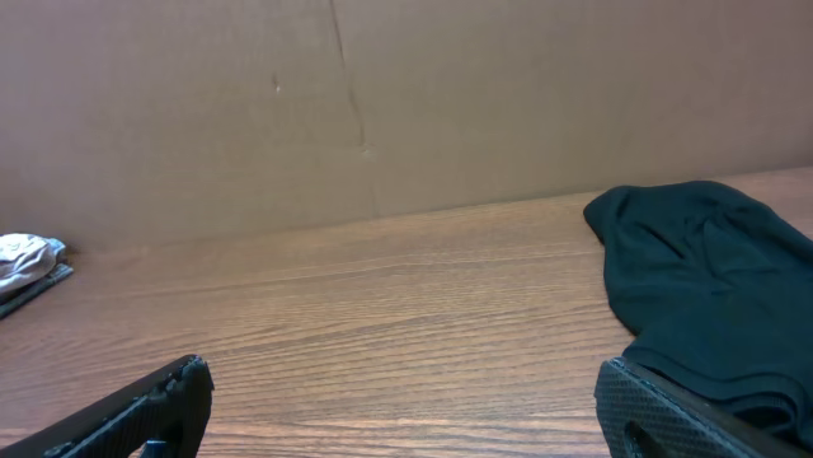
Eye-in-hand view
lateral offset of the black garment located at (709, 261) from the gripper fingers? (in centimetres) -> Right 28.6 centimetres
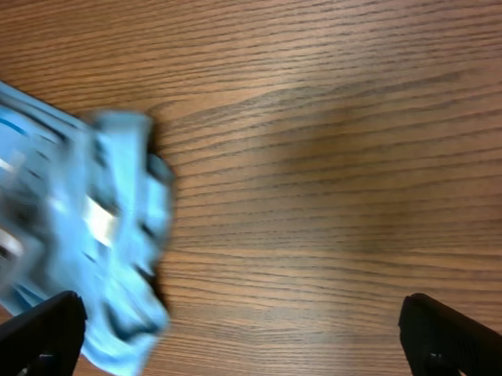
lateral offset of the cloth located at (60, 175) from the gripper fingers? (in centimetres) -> Left 15.4 centimetres
